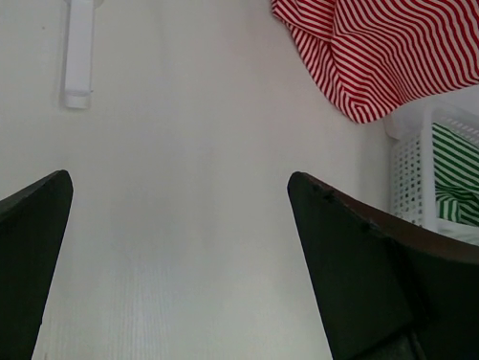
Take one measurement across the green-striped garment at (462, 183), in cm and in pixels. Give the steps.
Physical size ≈ 12.0 cm
Endpoints: (462, 137), (462, 223)
Size in pixels = 223 - 137 = 86 px
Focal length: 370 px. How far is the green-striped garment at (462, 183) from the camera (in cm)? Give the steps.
Depth = focal length * physical size / size in pixels = 370 * 12.0 / 86 = 51.6 cm
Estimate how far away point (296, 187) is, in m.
0.144
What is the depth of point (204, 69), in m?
0.542
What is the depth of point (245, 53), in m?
0.579
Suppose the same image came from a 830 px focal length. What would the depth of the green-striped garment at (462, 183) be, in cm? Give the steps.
Depth = focal length * physical size / size in pixels = 830 * 12.0 / 86 = 115.8 cm
